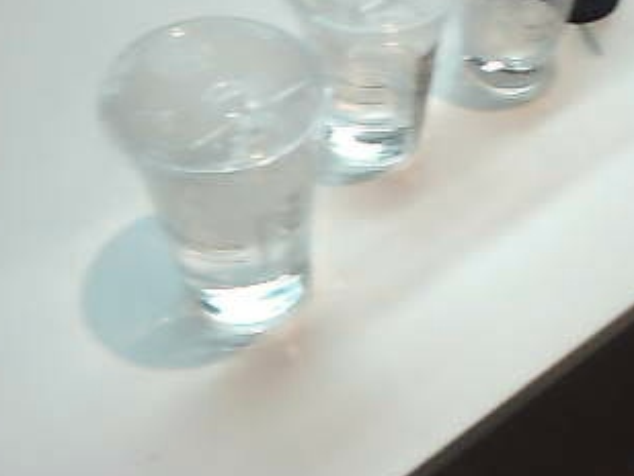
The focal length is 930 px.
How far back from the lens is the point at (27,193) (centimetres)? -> I'd say 56.5 cm.
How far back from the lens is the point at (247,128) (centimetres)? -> I'd say 39.2 cm.
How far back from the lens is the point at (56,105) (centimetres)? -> I'd say 60.7 cm.
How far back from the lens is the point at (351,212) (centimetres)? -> I'd say 54.8 cm.
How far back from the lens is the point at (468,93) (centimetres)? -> I'd say 60.5 cm.
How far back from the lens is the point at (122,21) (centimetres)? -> I'd say 65.5 cm.
